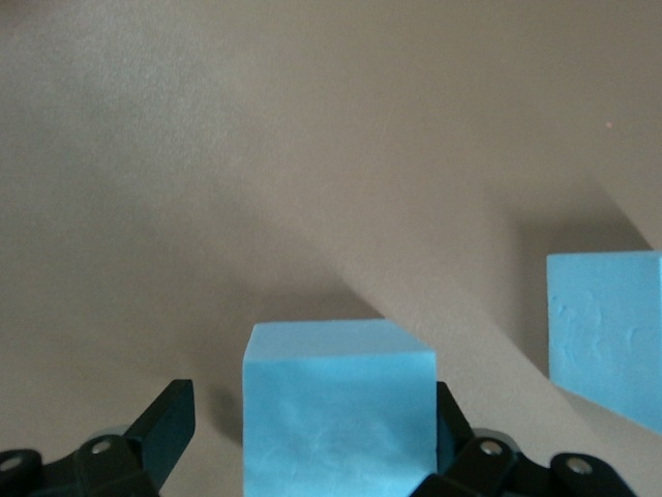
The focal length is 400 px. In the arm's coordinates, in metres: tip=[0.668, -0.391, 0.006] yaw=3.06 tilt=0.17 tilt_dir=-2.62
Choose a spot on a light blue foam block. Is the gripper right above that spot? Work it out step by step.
Light blue foam block: at (605, 295)
Spot straight below the gripper: (309, 404)
Error right in the picture ≈ 0.117 m
Error up in the picture ≈ 0.043 m
Picture right, in the arm's axes = (cos(yaw), sin(yaw)) = (cos(3.06), sin(3.06)) = (-0.997, 0.082)
Picture up, in the arm's axes = (-sin(yaw), cos(yaw)) = (-0.082, -0.997)
Move = error right × picture right + error up × picture up = 0.117 × (-0.997, 0.082) + 0.043 × (-0.082, -0.997) = (-0.120, -0.033) m
New position = tip + move = (0.668, -0.391) + (-0.120, -0.033) = (0.548, -0.424) m
Length of the move = √((-0.120)² + (-0.033)²) = 0.124 m
Lined up (within 0.02 m)? 0.124 ≥ 0.02, so no
